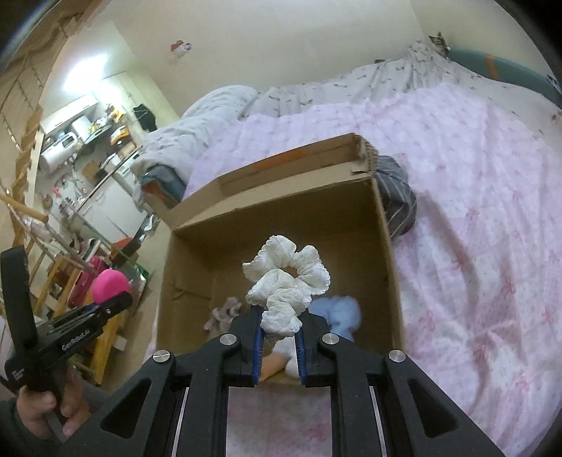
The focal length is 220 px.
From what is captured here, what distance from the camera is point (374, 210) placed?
0.229 m

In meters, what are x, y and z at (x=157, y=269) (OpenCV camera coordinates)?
(-0.973, 0.204, 1.532)

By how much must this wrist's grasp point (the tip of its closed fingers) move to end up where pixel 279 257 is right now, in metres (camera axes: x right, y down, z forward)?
(-0.001, -0.028, 0.006)

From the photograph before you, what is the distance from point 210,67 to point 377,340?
1.804m

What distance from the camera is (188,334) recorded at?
0.281 m

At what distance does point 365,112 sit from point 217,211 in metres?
0.612

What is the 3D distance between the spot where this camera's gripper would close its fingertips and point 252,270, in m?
0.028

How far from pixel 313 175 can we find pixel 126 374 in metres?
1.585

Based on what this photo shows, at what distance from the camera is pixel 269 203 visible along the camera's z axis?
23.3 centimetres

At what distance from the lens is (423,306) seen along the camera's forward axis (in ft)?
0.685

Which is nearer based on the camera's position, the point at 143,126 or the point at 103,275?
the point at 103,275

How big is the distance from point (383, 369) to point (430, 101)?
0.819 m

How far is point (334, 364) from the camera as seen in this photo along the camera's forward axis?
68 mm

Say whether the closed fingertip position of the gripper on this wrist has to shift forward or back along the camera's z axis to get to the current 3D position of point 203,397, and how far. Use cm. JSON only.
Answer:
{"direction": "back", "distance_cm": 8.1}

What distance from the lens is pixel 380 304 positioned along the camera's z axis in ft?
0.750

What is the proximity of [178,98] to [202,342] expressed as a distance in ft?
6.011

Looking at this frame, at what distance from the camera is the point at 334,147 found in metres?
0.340

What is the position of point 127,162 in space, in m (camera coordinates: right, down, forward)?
(-2.021, -1.087, 2.202)

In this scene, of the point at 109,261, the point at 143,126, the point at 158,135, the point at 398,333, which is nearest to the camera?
the point at 398,333

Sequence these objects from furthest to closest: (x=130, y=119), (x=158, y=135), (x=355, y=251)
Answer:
(x=130, y=119) → (x=158, y=135) → (x=355, y=251)

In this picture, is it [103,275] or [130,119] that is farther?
[130,119]

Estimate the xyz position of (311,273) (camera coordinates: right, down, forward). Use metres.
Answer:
(0.019, 0.017, 0.127)

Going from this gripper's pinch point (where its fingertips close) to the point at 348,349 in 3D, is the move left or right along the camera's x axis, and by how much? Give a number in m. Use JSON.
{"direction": "right", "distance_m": 0.025}

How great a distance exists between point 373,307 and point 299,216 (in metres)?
0.141

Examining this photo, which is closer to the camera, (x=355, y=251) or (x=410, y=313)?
(x=410, y=313)

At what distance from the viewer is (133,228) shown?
2.257 metres

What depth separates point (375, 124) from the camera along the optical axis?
19.46 inches
